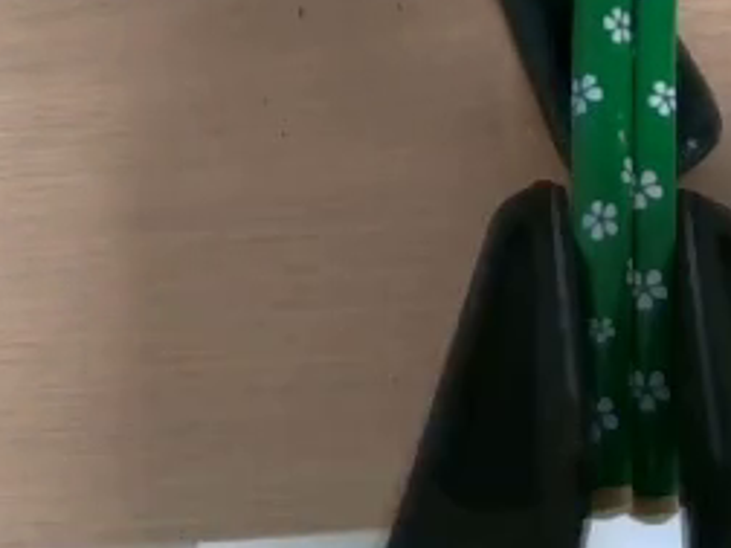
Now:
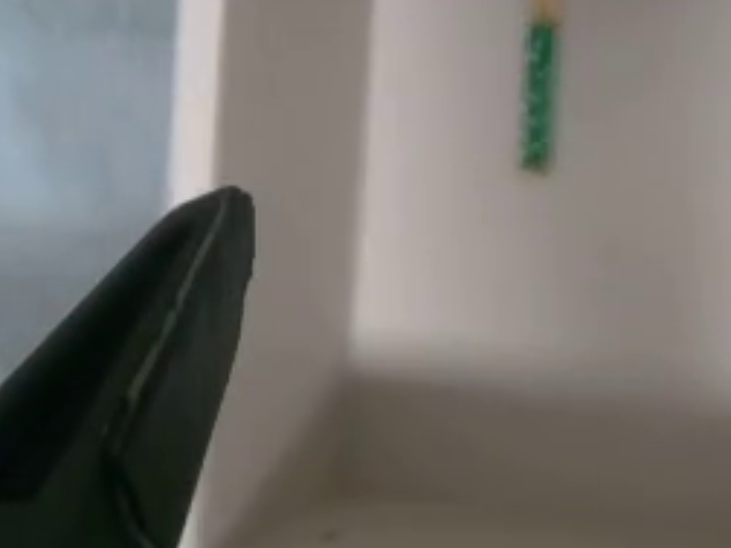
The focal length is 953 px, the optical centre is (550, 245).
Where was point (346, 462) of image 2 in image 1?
out of view
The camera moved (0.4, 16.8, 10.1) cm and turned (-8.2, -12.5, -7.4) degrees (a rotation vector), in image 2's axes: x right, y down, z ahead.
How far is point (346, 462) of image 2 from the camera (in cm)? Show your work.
Match in image 1: out of view, so can't triangulate
Estimated depth ≈ 47.3 cm
